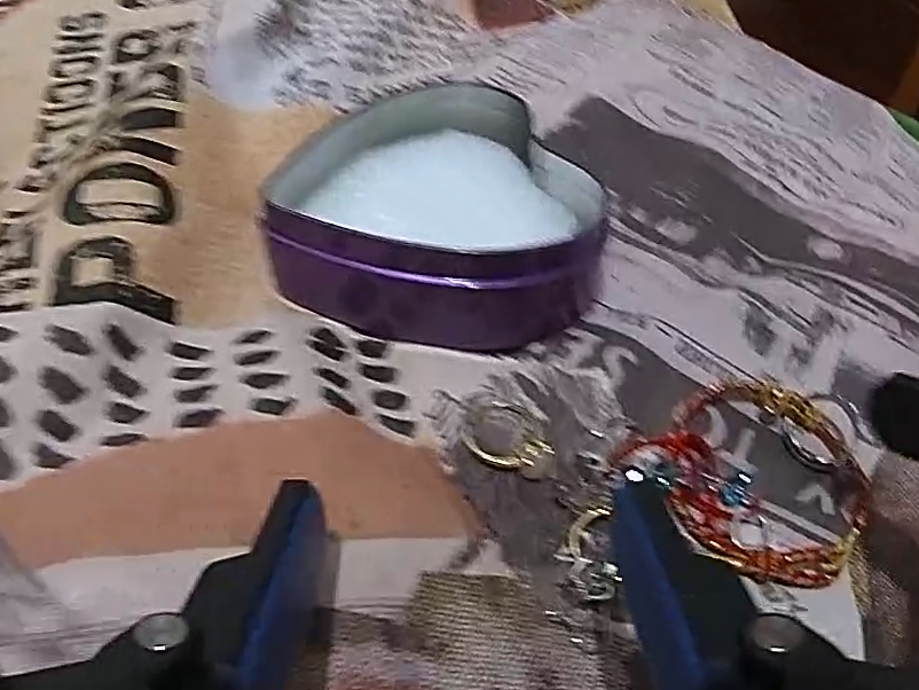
Input: Tell me if the round purple tin at x=389, y=288 is wider than 6.6cm. (Y/N)
Output: Y
